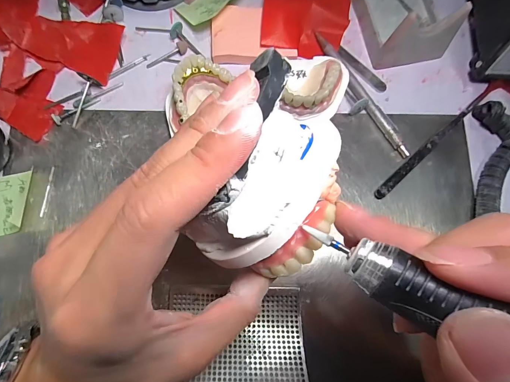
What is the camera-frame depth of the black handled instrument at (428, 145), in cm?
23.6
